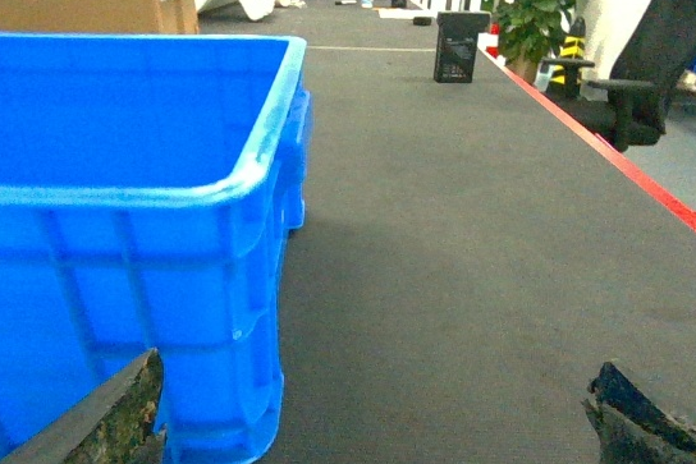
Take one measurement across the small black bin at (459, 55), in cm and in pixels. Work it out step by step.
Physical span ≈ 13.2 cm
Endpoints: (458, 82), (463, 12)
Span in the image = √((463 - 458)² + (82 - 12)²) = 70 px
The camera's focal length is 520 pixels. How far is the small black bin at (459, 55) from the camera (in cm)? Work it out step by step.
Distance from the camera = focal length · physical span / span in the image = 520 · 13.2 / 70 = 98.1 cm
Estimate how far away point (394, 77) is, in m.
1.099
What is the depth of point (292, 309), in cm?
39.7
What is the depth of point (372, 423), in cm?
30.5
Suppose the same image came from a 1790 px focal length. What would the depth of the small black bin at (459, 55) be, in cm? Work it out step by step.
Distance from the camera = focal length · physical span / span in the image = 1790 · 13.2 / 70 = 337.5 cm
